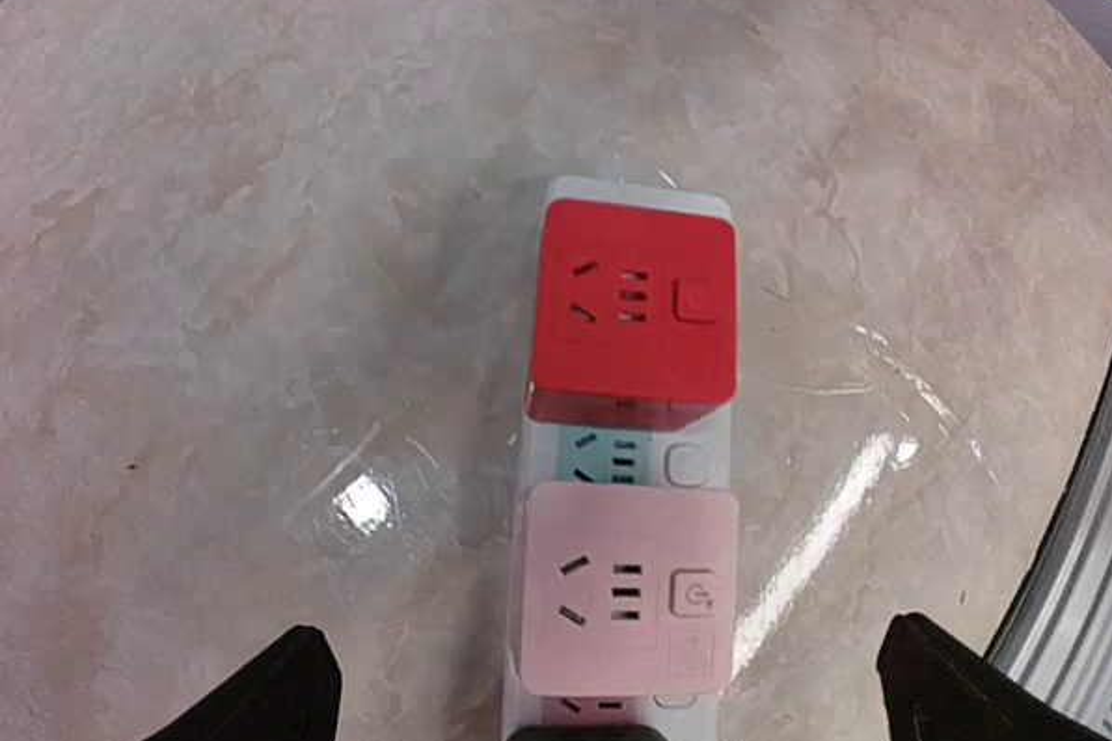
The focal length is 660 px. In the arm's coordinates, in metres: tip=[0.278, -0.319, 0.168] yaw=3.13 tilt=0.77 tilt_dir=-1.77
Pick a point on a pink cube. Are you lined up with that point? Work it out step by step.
Pink cube: at (624, 589)
Where the gripper would land, going straight down: (555, 613)
Gap right in the image: about 0.019 m
Gap up in the image: about 0.006 m
Image right, in the arm's axes = (cos(yaw), sin(yaw)) = (cos(3.13), sin(3.13)) = (-1.000, 0.012)
Image up, in the arm's axes = (-sin(yaw), cos(yaw)) = (-0.012, -1.000)
Move = gap right * image right + gap up * image up = 0.019 * (-1.000, 0.012) + 0.006 * (-0.012, -1.000) = (-0.019, -0.006) m
Target = tip + move = (0.278, -0.319) + (-0.019, -0.006) = (0.259, -0.325) m
Distance to move = sqrt((-0.019)^2 + (-0.006)^2) = 0.01992 m
Lined up (within 0.02 m)? 0.01992 < 0.02, so yes
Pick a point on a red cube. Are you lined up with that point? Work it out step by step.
Red cube: at (634, 324)
Where the gripper would land, going straight down: (555, 613)
Gap right in the image: about 0.022 m
Gap up in the image: about 0.079 m
Image right, in the arm's axes = (cos(yaw), sin(yaw)) = (cos(3.13), sin(3.13)) = (-1.000, 0.012)
Image up, in the arm's axes = (-sin(yaw), cos(yaw)) = (-0.012, -1.000)
Move = gap right * image right + gap up * image up = 0.022 * (-1.000, 0.012) + 0.079 * (-0.012, -1.000) = (-0.023, -0.079) m
Target = tip + move = (0.278, -0.319) + (-0.023, -0.079) = (0.255, -0.398) m
Distance to move = sqrt((-0.023)^2 + (-0.079)^2) = 0.082 m
Lined up (within 0.02 m)? 0.082 >= 0.02, so no
